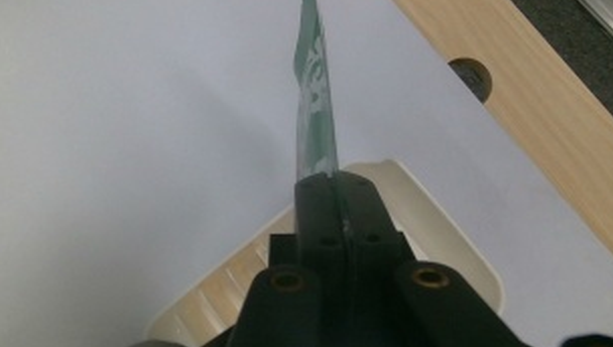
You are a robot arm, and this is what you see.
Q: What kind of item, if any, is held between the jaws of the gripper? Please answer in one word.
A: Packet
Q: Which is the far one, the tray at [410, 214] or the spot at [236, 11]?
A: spot at [236, 11]
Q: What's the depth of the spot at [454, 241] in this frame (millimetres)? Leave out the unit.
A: 308
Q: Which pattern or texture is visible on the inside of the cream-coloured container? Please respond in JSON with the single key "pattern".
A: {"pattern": "parallel ridges"}
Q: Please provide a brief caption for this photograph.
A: Gripper holding a green packet above a cream tray
